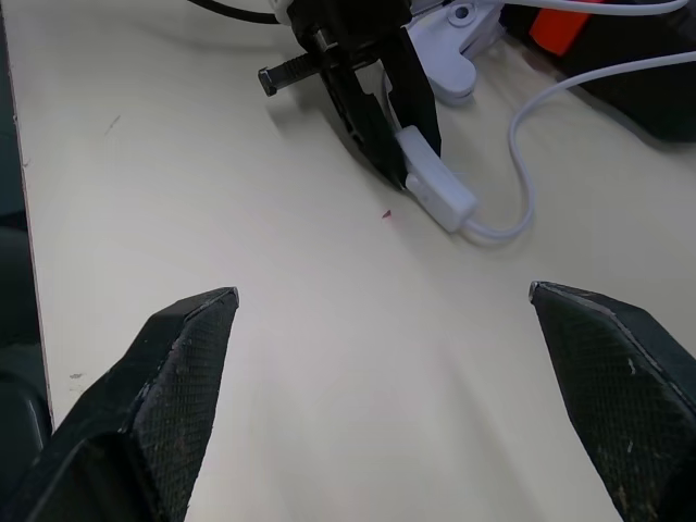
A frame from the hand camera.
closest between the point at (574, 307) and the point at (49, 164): the point at (574, 307)
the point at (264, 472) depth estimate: 15 centimeters
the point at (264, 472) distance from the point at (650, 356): 13 centimeters
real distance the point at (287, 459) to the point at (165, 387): 10 centimeters
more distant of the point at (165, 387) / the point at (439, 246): the point at (439, 246)
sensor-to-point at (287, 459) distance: 15 centimeters
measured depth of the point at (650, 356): 6 centimeters
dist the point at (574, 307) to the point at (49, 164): 23 centimeters
